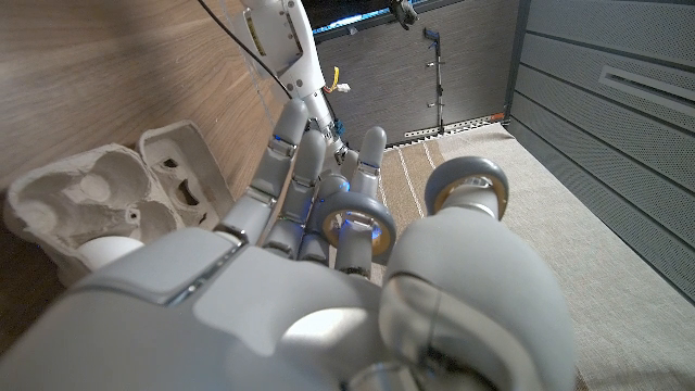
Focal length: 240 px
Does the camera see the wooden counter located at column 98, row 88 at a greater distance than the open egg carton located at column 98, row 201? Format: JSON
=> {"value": true}
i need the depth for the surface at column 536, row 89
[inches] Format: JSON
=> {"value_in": 69.7}
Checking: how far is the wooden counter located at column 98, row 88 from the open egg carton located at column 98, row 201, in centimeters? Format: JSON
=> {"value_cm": 12.1}
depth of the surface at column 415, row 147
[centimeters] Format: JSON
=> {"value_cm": 108.0}
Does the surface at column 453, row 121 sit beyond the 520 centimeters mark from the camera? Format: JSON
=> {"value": false}
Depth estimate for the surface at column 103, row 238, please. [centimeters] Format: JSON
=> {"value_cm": 19.2}
